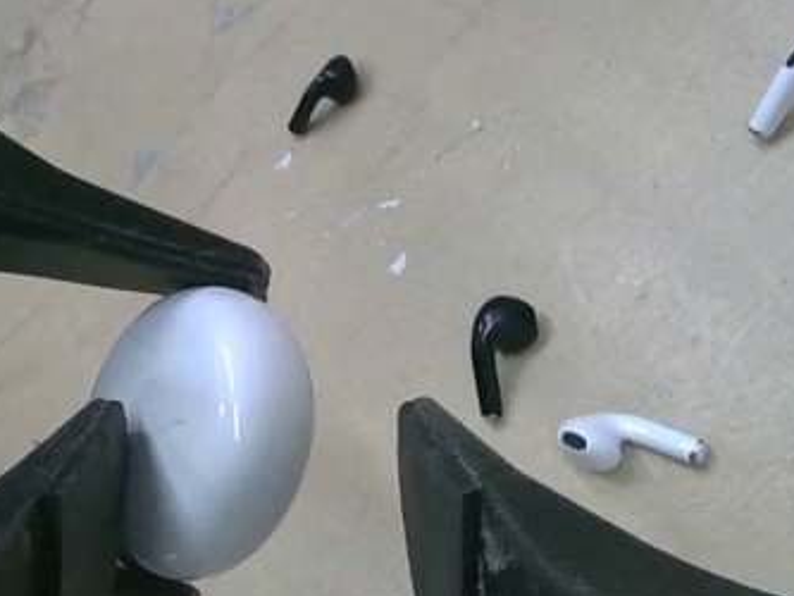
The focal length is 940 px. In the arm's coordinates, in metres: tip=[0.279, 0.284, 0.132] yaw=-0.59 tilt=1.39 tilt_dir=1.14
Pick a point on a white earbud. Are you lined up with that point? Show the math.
White earbud: at (594, 439)
Where the gripper would land if lowered vertically: (261, 414)
Gap right in the picture ≈ 0.011 m
Gap up in the picture ≈ 0.018 m, after correcting for the viewing angle (in raw pixels, the point is below the landing spot)
Picture right, in the arm's axes = (cos(yaw), sin(yaw)) = (cos(-0.59), sin(-0.59)) = (0.831, -0.556)
Picture up, in the arm's axes = (-sin(yaw), cos(yaw)) = (0.556, 0.831)
Move = gap right · picture right + gap up · picture up = 0.011 · (0.831, -0.556) + 0.018 · (0.556, 0.831) = (0.019, 0.009) m
Goal = tip + move = (0.279, 0.284) + (0.019, 0.009) = (0.298, 0.293) m
Length of the move = √(0.019² + 0.009²) = 0.021 m
Lined up (within 0.02 m)? 0.021 ≥ 0.02, so no
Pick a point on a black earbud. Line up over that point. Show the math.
Black earbud: at (504, 327)
Where the gripper would land if lowered vertically: (261, 414)
Gap right in the picture ≈ -0.009 m, after correcting for the viewing angle (in raw pixels, the point is right of the landing spot)
Gap up in the picture ≈ 0.053 m
Picture right, in the arm's axes = (cos(yaw), sin(yaw)) = (cos(-0.59), sin(-0.59)) = (0.831, -0.556)
Picture up, in the arm's axes = (-sin(yaw), cos(yaw)) = (0.556, 0.831)
Move = gap right · picture right + gap up · picture up = -0.009 · (0.831, -0.556) + 0.053 · (0.556, 0.831) = (0.022, 0.049) m
Goal = tip + move = (0.279, 0.284) + (0.022, 0.049) = (0.301, 0.333) m
Length of the move = √(0.022² + 0.049²) = 0.054 m
Lined up before moving (within 0.02 m)? 0.054 ≥ 0.02, so no
